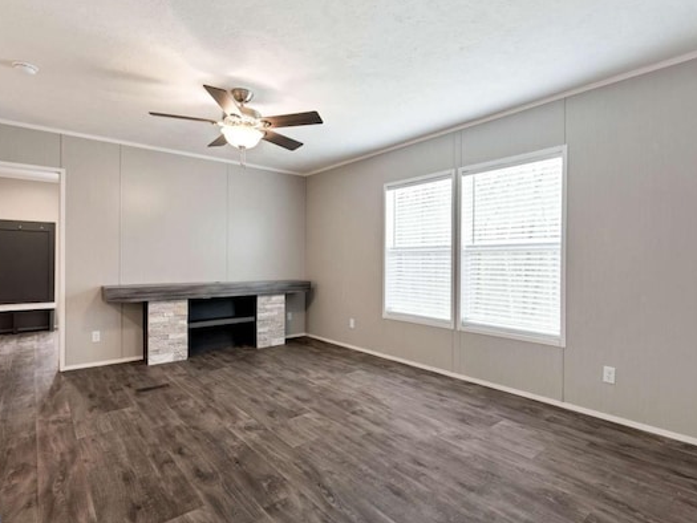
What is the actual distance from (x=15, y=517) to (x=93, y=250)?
319 centimetres

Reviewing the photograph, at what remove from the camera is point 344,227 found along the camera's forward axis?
217 inches

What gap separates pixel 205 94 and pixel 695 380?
4.15m

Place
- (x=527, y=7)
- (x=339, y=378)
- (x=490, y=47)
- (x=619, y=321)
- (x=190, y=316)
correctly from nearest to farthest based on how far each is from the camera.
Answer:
(x=527, y=7)
(x=490, y=47)
(x=619, y=321)
(x=339, y=378)
(x=190, y=316)

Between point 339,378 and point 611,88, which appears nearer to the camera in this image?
point 611,88

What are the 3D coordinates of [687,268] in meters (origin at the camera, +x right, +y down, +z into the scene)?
(2.28, 0.05, 2.68)

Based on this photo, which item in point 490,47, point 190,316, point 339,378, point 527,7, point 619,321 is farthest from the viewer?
point 190,316

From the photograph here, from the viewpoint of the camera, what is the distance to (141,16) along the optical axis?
7.12 feet

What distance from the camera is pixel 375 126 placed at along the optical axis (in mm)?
4039

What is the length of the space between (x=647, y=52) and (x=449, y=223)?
2.04 m

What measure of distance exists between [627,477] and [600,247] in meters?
1.61

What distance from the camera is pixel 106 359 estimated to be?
4.52 meters

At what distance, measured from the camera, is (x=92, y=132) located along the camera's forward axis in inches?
166

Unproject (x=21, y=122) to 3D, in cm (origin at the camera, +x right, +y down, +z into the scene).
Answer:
(-333, -141, 390)

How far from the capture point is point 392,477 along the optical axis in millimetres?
2253

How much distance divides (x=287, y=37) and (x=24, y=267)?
6278 millimetres

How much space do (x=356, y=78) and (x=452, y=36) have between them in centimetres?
81

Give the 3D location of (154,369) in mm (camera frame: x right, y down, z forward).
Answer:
(-2172, 1209, 4346)

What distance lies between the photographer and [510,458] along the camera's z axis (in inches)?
97.1

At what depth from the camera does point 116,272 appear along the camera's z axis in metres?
4.55

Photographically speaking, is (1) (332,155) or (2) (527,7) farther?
(1) (332,155)

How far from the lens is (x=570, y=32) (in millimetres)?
2370

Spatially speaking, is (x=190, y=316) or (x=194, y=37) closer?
(x=194, y=37)
